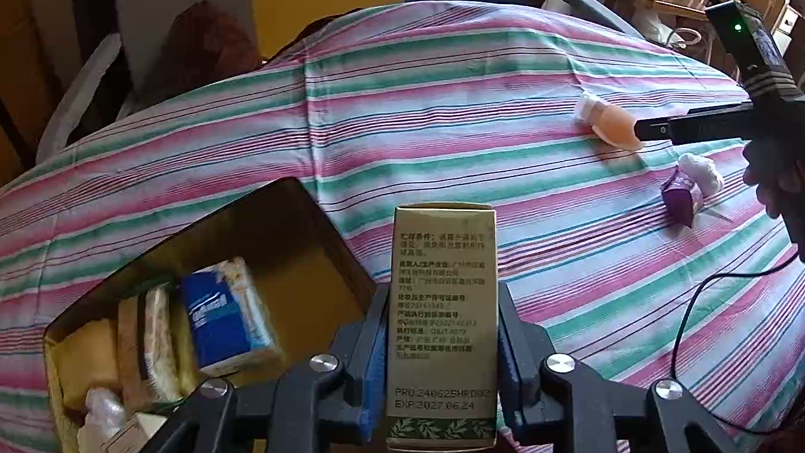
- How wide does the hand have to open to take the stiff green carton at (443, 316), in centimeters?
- I'd say 3.0 centimeters.
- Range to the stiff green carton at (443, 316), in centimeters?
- It's 9.7 centimeters away.
